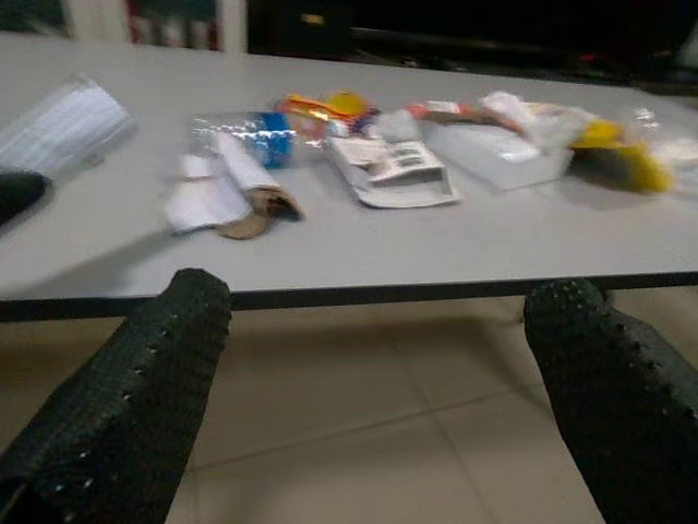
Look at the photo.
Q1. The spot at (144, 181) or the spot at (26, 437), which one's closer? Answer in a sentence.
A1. When the spot at (26, 437) and the spot at (144, 181) are compared by distance to the camera, the closer is the spot at (26, 437).

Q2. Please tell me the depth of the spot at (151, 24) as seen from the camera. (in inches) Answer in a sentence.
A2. The camera sees the spot at (151, 24) at a depth of 46.8 inches.

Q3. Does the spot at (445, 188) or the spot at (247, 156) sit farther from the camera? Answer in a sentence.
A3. For the spot at (445, 188) versus the spot at (247, 156), the deeper object is the spot at (445, 188).

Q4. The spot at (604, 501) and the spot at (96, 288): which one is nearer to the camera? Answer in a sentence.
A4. Measured from the camera, the closer of the spot at (604, 501) and the spot at (96, 288) is the spot at (604, 501).

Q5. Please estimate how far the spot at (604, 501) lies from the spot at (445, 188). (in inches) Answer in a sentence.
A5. The real-world distance between the spot at (604, 501) and the spot at (445, 188) is approximately 15.2 inches.

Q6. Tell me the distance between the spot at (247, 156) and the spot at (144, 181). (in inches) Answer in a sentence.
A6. The direct distance between the spot at (247, 156) and the spot at (144, 181) works out to 3.7 inches.

